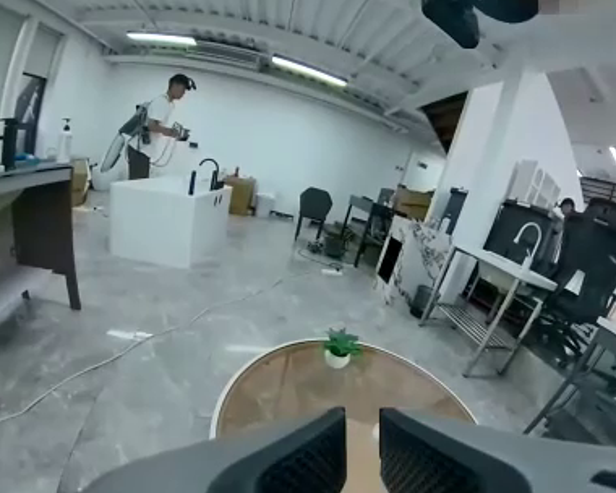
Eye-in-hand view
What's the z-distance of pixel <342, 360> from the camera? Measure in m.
About 0.520 m.

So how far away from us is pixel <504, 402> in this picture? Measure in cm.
About 96.9 cm.

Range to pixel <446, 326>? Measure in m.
About 1.847 m.

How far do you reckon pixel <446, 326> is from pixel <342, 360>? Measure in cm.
About 180.3 cm.

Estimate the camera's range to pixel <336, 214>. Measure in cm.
About 499.9 cm.

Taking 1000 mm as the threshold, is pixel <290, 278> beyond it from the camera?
Yes.

